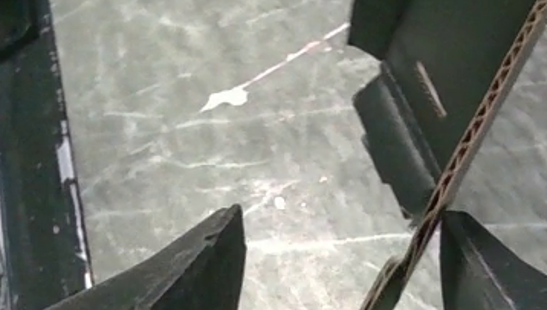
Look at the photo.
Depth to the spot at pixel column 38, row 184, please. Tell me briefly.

Close to 0.482 m.

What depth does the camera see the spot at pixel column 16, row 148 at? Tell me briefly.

Around 0.505 m.

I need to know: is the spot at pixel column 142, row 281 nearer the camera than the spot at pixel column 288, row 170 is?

Yes.

